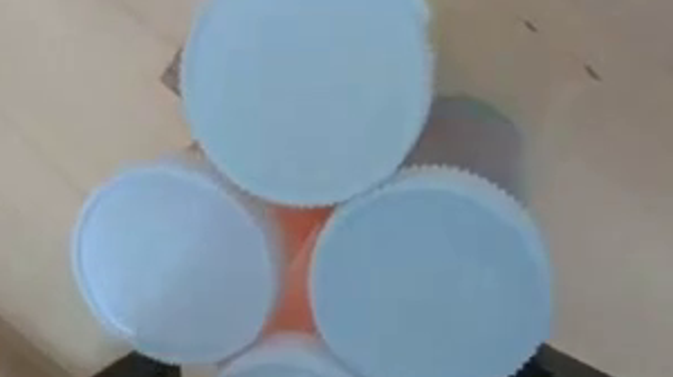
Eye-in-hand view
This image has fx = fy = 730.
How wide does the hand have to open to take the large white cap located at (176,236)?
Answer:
26 mm or so.
